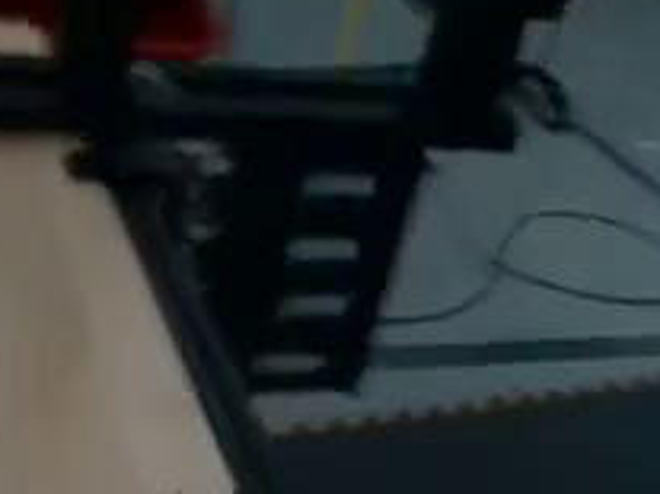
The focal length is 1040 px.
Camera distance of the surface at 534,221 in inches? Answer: 95.3
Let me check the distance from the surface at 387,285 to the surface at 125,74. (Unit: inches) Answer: 9.0
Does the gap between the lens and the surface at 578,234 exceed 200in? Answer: no
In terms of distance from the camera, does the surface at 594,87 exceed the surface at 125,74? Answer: yes
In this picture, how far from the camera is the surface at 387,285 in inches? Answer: 27.3
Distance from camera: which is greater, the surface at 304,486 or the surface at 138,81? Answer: surface at 138,81
